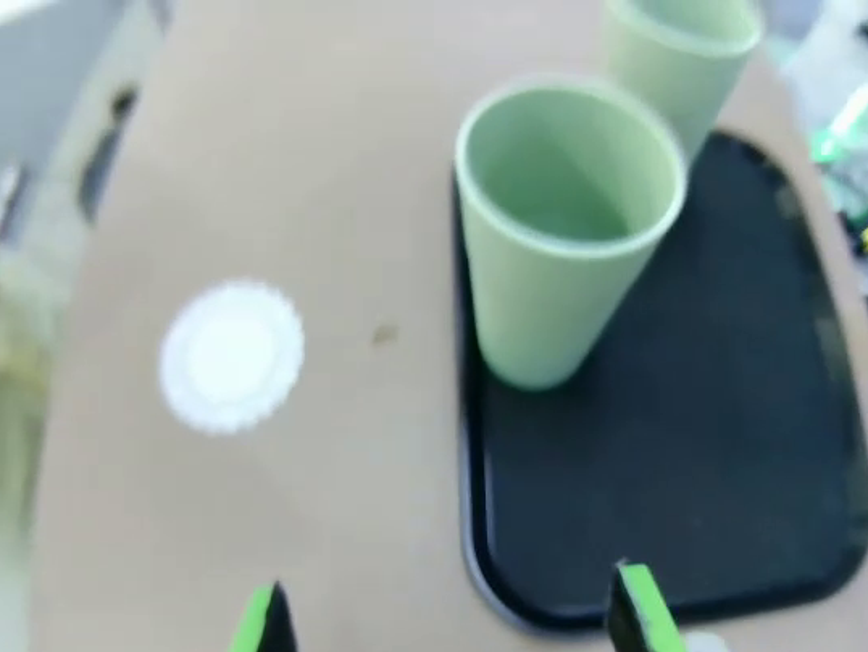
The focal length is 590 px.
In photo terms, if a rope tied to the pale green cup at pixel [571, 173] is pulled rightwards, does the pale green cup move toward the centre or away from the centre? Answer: away from the centre
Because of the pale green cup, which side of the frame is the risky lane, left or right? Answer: right
